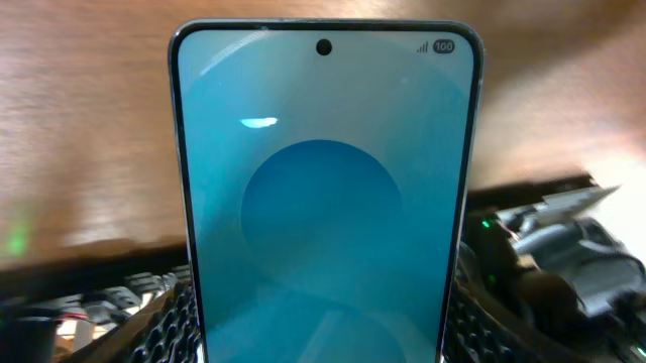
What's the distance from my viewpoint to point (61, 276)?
294 mm.
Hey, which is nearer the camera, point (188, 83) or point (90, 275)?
Point (188, 83).
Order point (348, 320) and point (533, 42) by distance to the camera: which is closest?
Point (348, 320).
